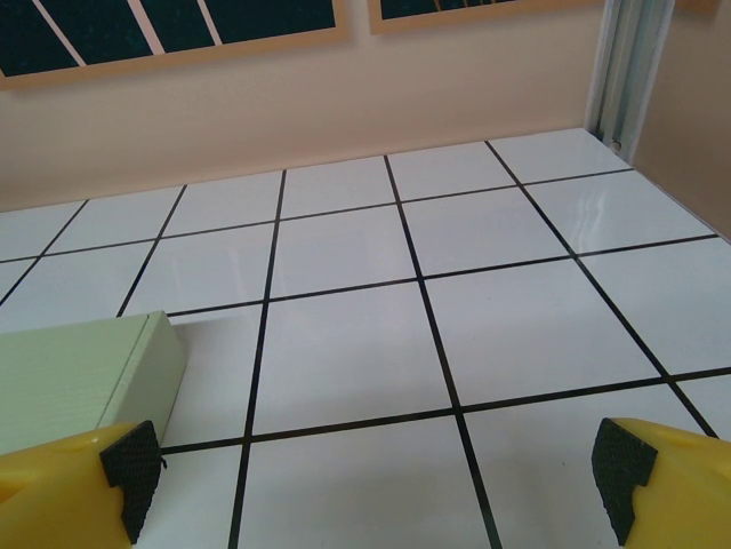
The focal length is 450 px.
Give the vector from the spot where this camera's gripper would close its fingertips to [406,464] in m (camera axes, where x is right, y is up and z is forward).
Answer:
(0.015, -0.045, 0.100)

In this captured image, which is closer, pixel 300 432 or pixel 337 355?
pixel 300 432

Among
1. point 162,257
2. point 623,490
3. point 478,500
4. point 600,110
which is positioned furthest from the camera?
point 600,110

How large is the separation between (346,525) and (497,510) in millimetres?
59

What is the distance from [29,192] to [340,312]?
0.413 m

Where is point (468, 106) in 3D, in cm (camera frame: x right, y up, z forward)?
(10.6, 17.5, 45.8)

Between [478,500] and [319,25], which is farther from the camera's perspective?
[319,25]

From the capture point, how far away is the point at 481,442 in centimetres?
19.7

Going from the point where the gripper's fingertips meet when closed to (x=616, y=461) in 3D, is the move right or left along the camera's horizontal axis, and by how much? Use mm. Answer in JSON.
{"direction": "right", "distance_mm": 46}

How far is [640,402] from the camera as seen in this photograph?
202 mm

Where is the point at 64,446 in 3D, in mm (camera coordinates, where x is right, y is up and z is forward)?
(-53, -29, 79)

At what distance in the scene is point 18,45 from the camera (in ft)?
1.306

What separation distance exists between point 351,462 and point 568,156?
0.332 metres

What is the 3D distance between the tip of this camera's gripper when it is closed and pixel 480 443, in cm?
12.0

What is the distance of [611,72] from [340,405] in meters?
0.423

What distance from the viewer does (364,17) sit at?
0.406 meters

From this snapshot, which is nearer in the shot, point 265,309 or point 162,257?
point 265,309

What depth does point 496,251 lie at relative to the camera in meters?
0.302

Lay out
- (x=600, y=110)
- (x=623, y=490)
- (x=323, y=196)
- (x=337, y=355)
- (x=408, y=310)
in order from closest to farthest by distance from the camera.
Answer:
(x=623, y=490) < (x=337, y=355) < (x=408, y=310) < (x=323, y=196) < (x=600, y=110)

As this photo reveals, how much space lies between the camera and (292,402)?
0.741ft

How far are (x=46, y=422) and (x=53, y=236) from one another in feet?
0.905

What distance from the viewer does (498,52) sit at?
1.413 feet

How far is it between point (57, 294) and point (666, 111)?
0.527m

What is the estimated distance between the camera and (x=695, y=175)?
0.374 meters

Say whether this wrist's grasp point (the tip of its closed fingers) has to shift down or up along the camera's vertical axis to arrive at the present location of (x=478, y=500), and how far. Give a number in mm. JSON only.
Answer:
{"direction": "down", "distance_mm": 53}

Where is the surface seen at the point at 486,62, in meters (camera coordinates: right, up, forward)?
(0.117, 0.210, 0.435)

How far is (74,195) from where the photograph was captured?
1.571 feet
